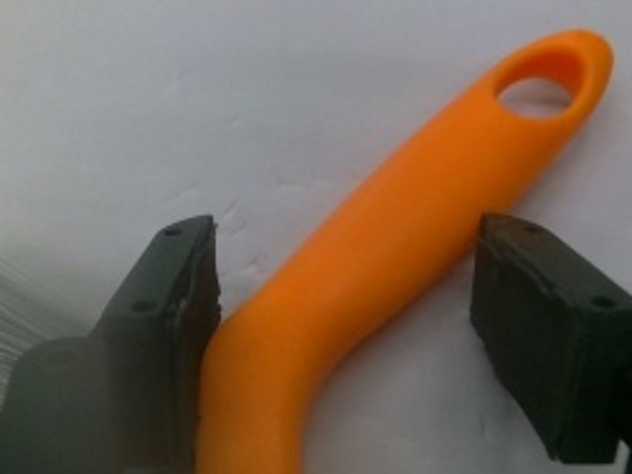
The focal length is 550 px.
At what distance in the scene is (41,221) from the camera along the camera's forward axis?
0.122 m

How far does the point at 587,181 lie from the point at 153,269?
96mm

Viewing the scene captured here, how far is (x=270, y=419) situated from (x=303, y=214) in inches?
2.20

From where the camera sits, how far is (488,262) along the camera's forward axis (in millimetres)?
86

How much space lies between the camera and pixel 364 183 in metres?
0.097

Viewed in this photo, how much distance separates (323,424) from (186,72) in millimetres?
94

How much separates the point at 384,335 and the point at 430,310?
0.42 inches

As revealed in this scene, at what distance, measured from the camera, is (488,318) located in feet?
0.306

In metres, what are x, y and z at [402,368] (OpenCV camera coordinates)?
(0.016, 0.025, 0.105)

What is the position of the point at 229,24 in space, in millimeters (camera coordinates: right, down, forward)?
(-24, -59, 149)

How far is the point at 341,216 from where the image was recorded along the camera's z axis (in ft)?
0.305

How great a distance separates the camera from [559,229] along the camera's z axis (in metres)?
0.118

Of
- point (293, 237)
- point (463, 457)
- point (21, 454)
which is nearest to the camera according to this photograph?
point (21, 454)

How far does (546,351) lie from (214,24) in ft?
0.397

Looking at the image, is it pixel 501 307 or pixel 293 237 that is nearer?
pixel 501 307

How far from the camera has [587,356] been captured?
67mm

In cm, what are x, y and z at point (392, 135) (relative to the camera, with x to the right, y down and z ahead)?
(1.8, -2.4, 13.0)

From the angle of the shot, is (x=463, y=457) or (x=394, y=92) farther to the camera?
(x=394, y=92)

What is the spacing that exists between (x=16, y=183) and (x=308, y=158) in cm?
6.9

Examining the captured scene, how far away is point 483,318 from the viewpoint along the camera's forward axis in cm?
9.7

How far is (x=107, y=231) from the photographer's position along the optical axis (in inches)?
4.72

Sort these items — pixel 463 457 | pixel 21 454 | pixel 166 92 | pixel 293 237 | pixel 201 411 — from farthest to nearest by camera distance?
pixel 166 92 → pixel 293 237 → pixel 463 457 → pixel 201 411 → pixel 21 454

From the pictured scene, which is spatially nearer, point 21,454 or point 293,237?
point 21,454
